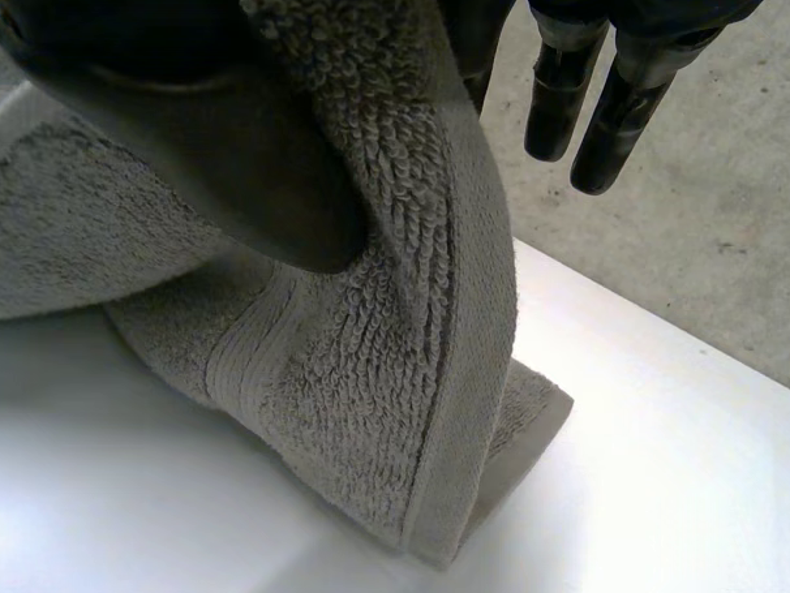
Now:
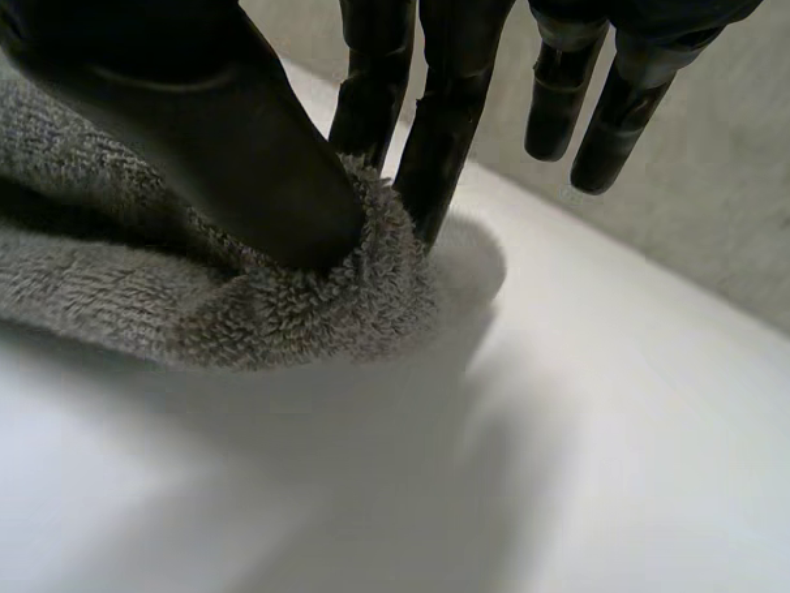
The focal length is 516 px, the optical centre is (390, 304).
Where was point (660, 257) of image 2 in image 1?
[612, 282]
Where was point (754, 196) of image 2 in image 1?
[692, 225]
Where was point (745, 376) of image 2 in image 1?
[675, 396]
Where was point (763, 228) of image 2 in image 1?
[702, 255]
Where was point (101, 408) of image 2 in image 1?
[65, 445]
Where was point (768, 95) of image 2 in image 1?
[698, 133]
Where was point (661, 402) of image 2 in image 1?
[583, 424]
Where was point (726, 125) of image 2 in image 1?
[663, 160]
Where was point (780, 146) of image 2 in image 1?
[711, 180]
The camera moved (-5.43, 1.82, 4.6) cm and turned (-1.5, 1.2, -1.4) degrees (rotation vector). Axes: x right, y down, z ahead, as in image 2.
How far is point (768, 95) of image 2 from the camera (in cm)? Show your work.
Match in image 1: (698, 133)
Lens distortion: small
Corrected for the turn = (698, 133) rotated by (1.5, -1.2, 1.4) degrees = (690, 128)
Disparity in x = 690 - 768 = -78 px
Pixels from centre = 690 - 390 = 300 px
Depth = (focal length * move right - pixels from centre * move ahead) / disparity = (516 * (-5.43) - 300 * 4.6) / (-78) = (-2801.88 - 1380) / (-78) = -4181.88 / (-78) = 53.6 cm
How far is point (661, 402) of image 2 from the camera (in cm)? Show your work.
Match in image 1: (583, 424)
Lens distortion: small
Corrected for the turn = (583, 424) rotated by (1.5, -1.2, 1.4) degrees = (567, 413)
Disparity in x = 567 - 661 = -94 px
Pixels from centre = 567 - 390 = 177 px
Depth = (focal length * move right - pixels from centre * move ahead) / disparity = (516 * (-5.43) - 177 * 4.6) / (-94) = (-2801.88 - 814.2) / (-94) = -3616.08 / (-94) = 38.5 cm
